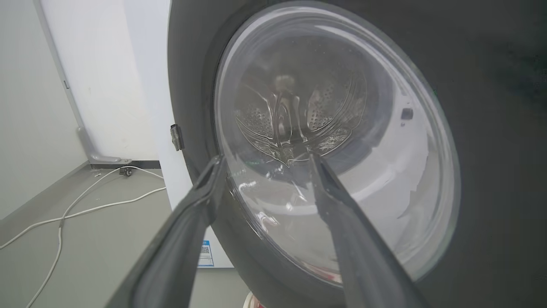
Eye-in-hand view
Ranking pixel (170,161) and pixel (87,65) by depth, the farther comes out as pixel (87,65).
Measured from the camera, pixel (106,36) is 0.86 m away.
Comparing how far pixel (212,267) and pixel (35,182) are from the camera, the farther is pixel (35,182).
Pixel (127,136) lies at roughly 1.07 m from the camera.
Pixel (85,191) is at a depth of 0.97 m.
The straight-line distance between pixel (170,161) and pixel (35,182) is 0.87 m.
